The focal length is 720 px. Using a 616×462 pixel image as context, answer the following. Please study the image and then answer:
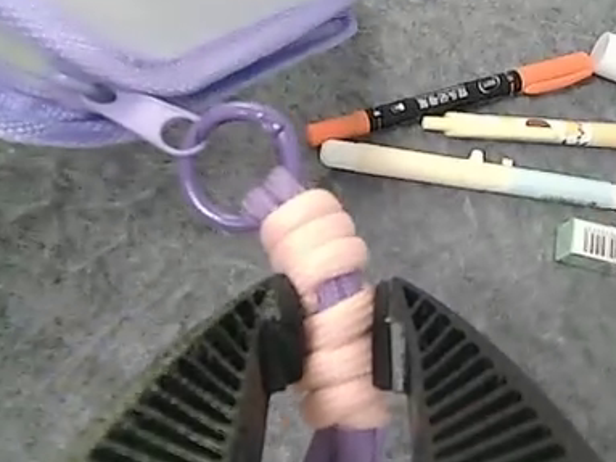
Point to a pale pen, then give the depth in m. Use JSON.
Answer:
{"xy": [484, 174], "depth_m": 0.297}

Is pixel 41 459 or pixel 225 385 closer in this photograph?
pixel 225 385

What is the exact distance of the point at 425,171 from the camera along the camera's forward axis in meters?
0.294

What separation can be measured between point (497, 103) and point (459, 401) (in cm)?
24.2

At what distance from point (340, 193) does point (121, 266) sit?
0.087 m

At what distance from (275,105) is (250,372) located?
0.208 metres

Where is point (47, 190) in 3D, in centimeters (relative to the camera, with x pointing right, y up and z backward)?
(-9.4, 1.5, -27.8)

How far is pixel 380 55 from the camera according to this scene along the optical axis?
1.039 ft

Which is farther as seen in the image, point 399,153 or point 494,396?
point 399,153

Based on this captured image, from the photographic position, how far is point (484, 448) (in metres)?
0.089

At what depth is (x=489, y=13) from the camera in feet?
1.092

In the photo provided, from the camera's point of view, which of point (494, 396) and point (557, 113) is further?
point (557, 113)

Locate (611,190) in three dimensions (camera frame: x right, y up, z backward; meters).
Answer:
(0.132, 0.017, -0.304)

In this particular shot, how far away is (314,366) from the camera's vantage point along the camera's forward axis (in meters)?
0.130

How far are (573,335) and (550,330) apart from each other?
0.033 feet

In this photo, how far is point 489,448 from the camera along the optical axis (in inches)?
3.50

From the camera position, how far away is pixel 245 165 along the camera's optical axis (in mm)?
292

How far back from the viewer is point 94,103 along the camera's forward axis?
0.531 ft

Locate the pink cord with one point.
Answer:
(325, 266)
